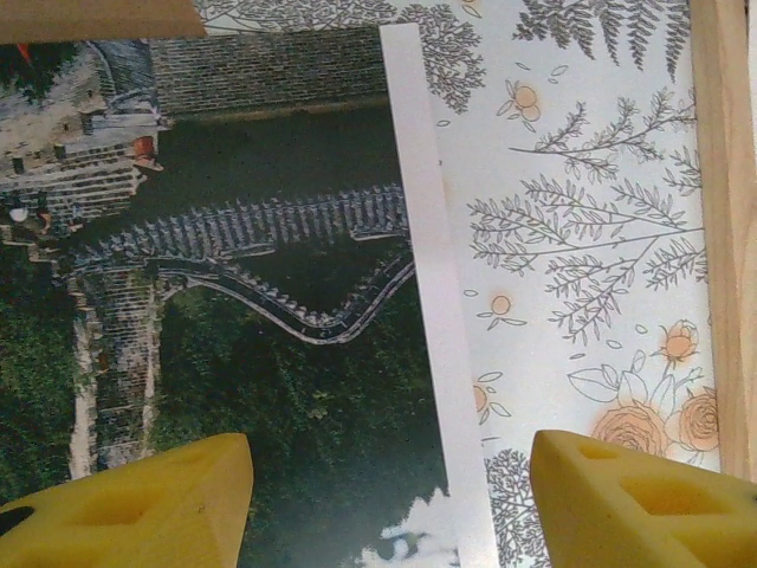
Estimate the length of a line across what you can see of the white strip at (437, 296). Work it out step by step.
Real size ≈ 1.6 cm
Opposite edges: (421, 299), (459, 293)
Size in pixels = √((459 - 421)² + (299 - 293)²) = 38 px
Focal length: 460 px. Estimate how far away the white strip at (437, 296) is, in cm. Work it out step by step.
Depth = focal length × real size / size in pixels = 460 × 1.6 / 38 = 19.4 cm
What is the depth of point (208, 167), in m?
0.179
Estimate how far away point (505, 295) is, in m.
0.199
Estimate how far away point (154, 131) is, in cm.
17.7
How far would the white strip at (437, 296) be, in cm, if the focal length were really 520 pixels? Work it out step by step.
Depth = focal length × real size / size in pixels = 520 × 1.6 / 38 = 21.9 cm
